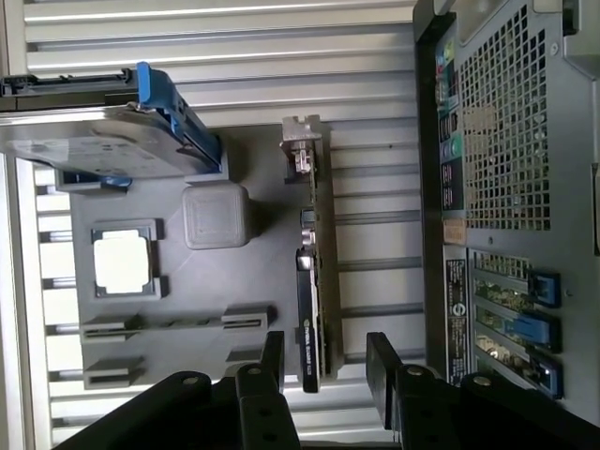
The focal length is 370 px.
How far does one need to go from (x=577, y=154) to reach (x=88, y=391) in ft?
1.233

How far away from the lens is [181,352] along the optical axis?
305 millimetres

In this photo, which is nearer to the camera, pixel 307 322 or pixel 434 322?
pixel 307 322

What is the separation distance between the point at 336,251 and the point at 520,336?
15.2cm

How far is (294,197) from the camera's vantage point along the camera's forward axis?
30.3cm

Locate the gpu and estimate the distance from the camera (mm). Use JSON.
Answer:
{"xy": [314, 281], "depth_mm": 232}

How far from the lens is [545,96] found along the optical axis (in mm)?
166

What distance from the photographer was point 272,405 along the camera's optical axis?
90 millimetres

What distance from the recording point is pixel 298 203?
0.303 m

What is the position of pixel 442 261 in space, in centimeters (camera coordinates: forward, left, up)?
(29.4, -11.3, -2.6)

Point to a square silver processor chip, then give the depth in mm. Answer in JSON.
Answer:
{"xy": [121, 262], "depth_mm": 289}

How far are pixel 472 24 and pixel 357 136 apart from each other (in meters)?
0.112

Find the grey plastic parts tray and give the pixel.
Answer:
(253, 187)

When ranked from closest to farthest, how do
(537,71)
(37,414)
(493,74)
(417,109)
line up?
1. (537,71)
2. (493,74)
3. (417,109)
4. (37,414)

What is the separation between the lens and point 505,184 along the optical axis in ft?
0.663

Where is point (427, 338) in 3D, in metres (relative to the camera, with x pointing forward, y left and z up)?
(0.297, -0.103, -0.089)

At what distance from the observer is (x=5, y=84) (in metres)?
0.156

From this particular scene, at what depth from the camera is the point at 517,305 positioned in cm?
19.7

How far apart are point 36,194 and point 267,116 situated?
0.673 feet

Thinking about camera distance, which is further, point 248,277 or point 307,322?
point 248,277
